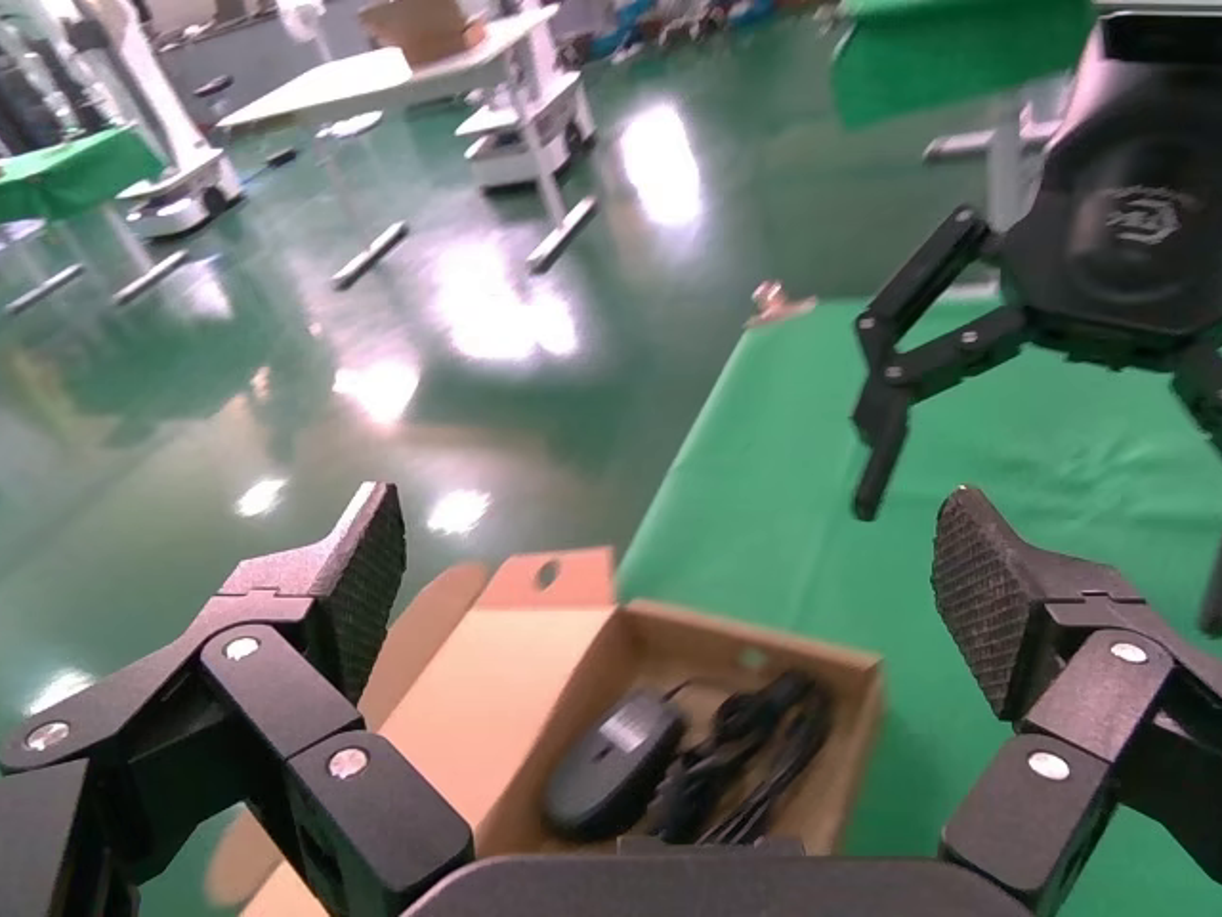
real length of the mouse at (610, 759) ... 4 inches
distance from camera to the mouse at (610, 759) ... 20 inches
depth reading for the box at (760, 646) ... 20 inches
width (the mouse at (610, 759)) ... 2 inches
